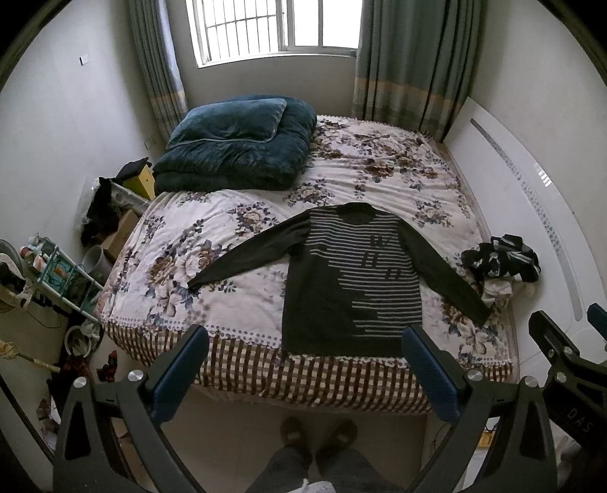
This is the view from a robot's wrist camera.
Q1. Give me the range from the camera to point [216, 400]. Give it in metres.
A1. It's roughly 1.103 m from the lens.

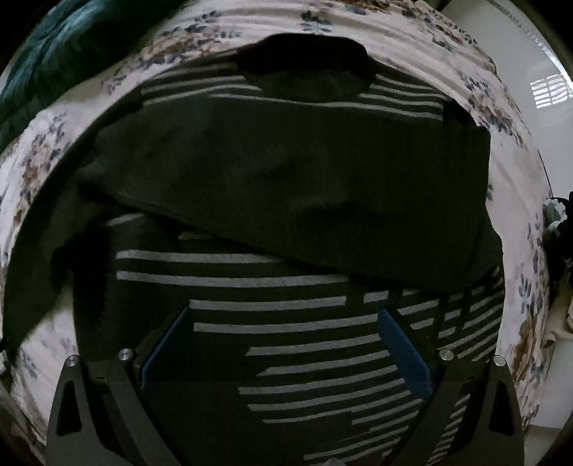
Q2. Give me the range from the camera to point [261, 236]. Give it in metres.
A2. It's roughly 0.164 m from the lens.

